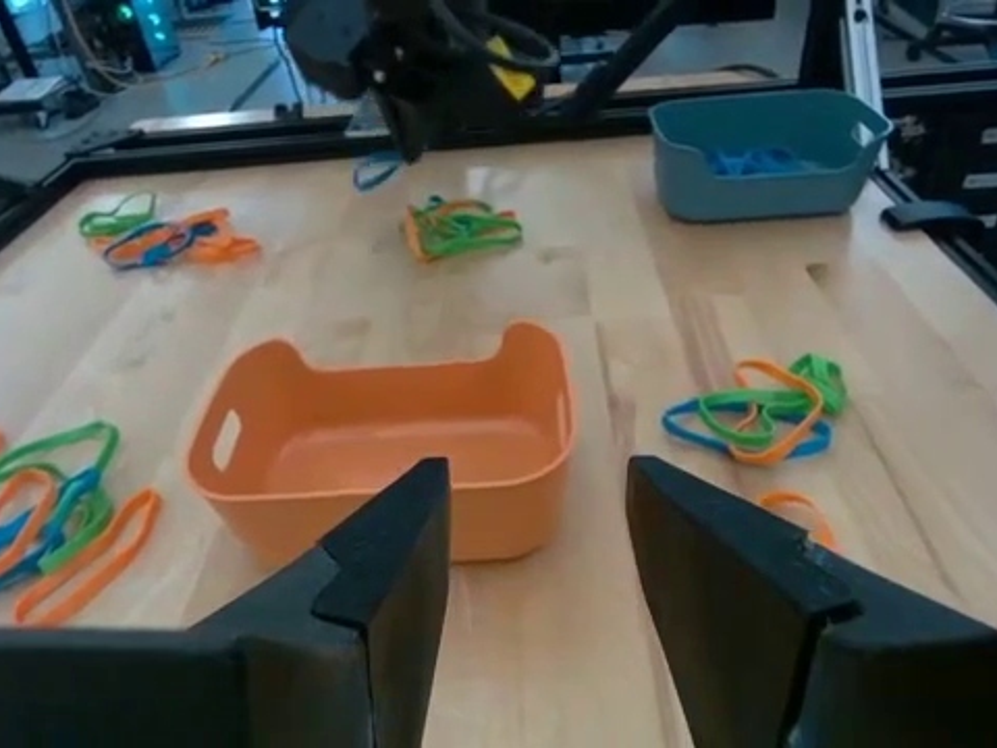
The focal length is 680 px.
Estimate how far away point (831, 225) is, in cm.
47.2
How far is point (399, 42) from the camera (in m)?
0.388
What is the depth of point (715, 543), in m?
0.075
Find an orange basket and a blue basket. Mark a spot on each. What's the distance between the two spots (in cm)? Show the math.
Orange basket: at (341, 424), depth ≈ 34.5 cm
Blue basket: at (763, 156), depth ≈ 52.8 cm
Offset in the image plane ≈ 35.6 cm
Depth offset = 52.8 - 34.5 = 18.3 cm
Total distance = √(offset in the image plane² + depth offset²) = √(35.6² + 18.3²) = 40.0 cm
